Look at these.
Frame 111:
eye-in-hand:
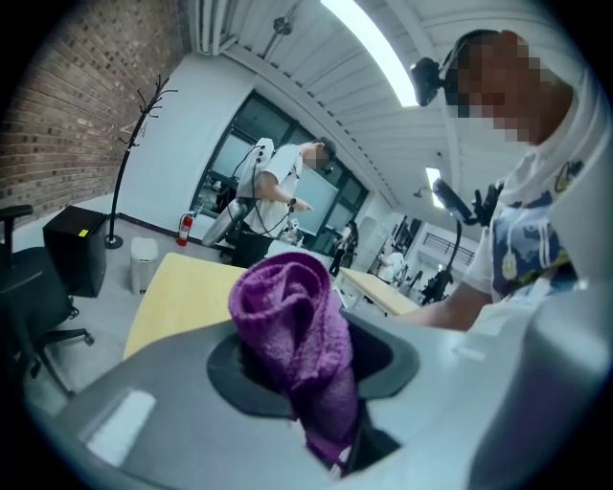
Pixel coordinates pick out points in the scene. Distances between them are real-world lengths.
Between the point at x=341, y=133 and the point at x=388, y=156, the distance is 1.00 metres.
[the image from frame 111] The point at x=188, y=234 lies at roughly 1.67 metres from the camera.
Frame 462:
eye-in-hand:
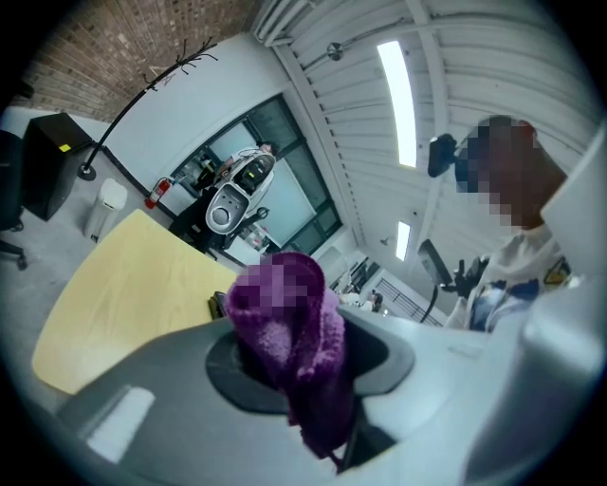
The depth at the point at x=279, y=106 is 1.93 metres.
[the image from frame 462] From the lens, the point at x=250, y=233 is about 2.66 metres away.
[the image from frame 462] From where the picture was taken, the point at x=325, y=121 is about 2.05 metres away.
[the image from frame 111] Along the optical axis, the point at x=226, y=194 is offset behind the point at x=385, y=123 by 0.55 metres.
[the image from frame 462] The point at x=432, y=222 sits 1.80 metres from the camera.
